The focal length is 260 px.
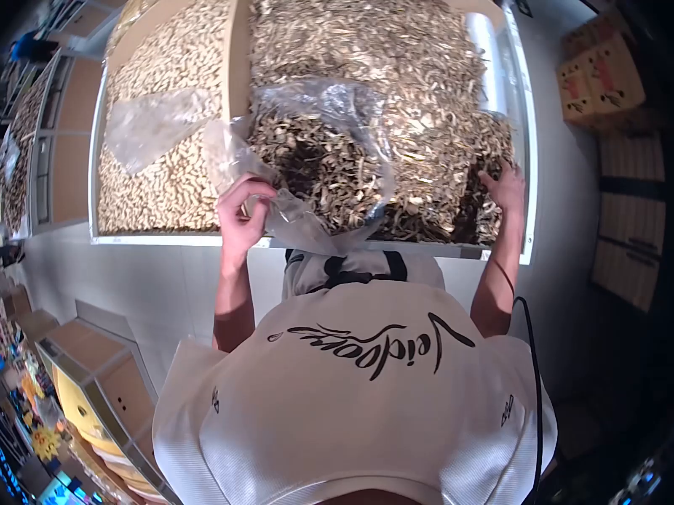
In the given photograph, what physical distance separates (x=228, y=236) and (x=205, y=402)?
21.9cm

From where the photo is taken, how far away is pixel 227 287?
372mm

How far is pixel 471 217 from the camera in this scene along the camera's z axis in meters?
0.595

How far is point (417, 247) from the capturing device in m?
0.568

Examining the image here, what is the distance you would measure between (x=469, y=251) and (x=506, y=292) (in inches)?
8.16

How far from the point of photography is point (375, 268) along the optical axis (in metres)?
0.445

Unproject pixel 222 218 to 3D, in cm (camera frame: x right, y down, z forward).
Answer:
(-15.0, -4.6, 31.5)

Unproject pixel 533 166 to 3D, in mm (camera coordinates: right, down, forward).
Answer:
(512, -235, 500)

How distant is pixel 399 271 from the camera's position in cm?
44.8

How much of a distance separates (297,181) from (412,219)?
30.3cm

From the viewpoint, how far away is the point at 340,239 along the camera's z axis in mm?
522

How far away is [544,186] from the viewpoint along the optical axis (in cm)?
133.1

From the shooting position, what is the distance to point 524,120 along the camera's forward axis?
0.493 meters

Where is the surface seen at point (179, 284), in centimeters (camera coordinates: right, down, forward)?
(-135.0, 25.9, 191.4)

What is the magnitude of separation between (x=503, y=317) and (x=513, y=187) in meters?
0.245

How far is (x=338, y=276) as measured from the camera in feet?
1.452
